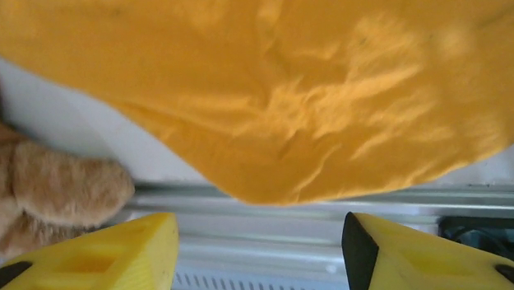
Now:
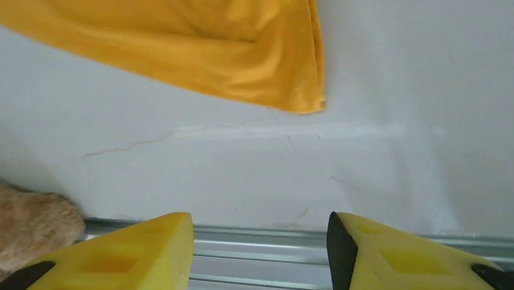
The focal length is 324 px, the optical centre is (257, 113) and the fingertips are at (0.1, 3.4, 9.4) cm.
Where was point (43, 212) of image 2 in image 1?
[97, 173]
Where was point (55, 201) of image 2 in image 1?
[107, 164]
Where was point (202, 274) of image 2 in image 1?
[235, 233]
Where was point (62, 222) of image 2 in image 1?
[115, 182]
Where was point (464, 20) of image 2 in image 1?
out of view
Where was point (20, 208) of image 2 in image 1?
[77, 169]
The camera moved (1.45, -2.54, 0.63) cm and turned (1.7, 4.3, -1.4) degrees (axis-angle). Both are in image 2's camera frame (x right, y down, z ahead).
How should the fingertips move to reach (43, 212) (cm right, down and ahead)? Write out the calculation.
Same point in image 1: (97, 173)
Lens distortion: small
Without the rotation = (97, 173) rotated by (-1.7, -4.3, 1.4) degrees = (63, 181)
Shift in y = 181 - 212 = -31 px
Pixels from centre = 181 - 113 = 68 px
Depth = (focal length * move down - pixels from centre * move ahead) / shift = (324 * (-2.54) - 68 * 0.63) / (-31) = (-822.96 - 42.84) / (-31) = -865.8 / (-31) = 27.9 cm
Right of the camera: about -18.7 cm
Down from the camera: about 8.6 cm
From the fingertips = (right, down, depth) - fingertips = (-18.7, 8.6, 27.9) - (0.1, 3.4, 9.4) = (-18.8, 5.2, 18.5) cm
Would the fingertips close on that exact spot? no
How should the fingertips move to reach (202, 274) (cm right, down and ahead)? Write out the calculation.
Same point in image 1: (235, 233)
Lens distortion: small
Without the rotation = (235, 233) rotated by (-1.7, -4.3, 1.4) degrees = (207, 244)
Shift in y = 244 - 274 = -30 px
Pixels from centre = 244 - 113 = 131 px
Depth = (focal length * move down - pixels from centre * move ahead) / shift = (324 * (-2.54) - 131 * 0.63) / (-30) = (-822.96 - 82.53) / (-30) = -905.49 / (-30) = 30.2 cm
Right of the camera = (x - centre x) * depth / focal length = (202 - 257) * 30.2 / 324 = -5.1 cm
Down from the camera = (y - centre y) * depth / focal length = (274 - 113) * 30.2 / 324 = 15.0 cm
From the fingertips = (right, down, depth) - fingertips = (-5.1, 15.0, 30.2) - (0.1, 3.4, 9.4) = (-5.2, 11.6, 20.8) cm
Would the fingertips close on that exact spot? no
